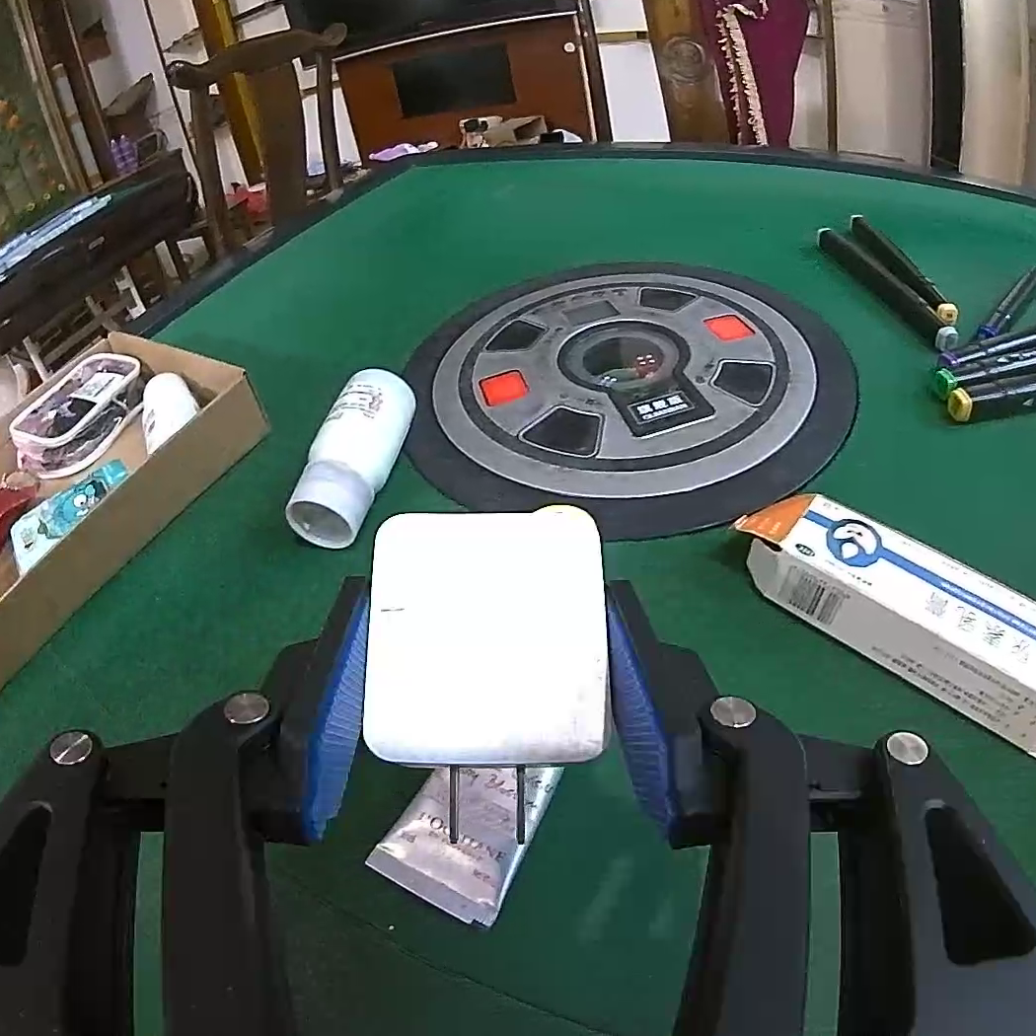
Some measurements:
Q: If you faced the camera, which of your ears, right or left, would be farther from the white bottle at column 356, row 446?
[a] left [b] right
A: [a]
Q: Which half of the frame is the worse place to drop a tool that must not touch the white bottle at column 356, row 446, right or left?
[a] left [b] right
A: [a]
